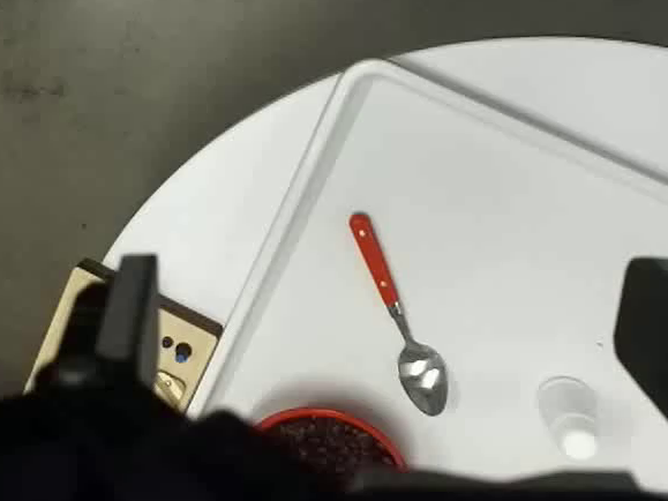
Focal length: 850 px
the surface at (310, 59) vs the shiny metal spoon seen at (387, 290) nearer - The shiny metal spoon seen at (387, 290).
depth reading for the surface at (205, 69) - 5.2 ft.
viewer distance to the surface at (316, 35) - 5.0 ft.
camera-nearest of the surface at (189, 105) and the surface at (250, 393) - The surface at (250, 393).
far object the surface at (239, 135) vs the surface at (91, 176) - The surface at (91, 176).
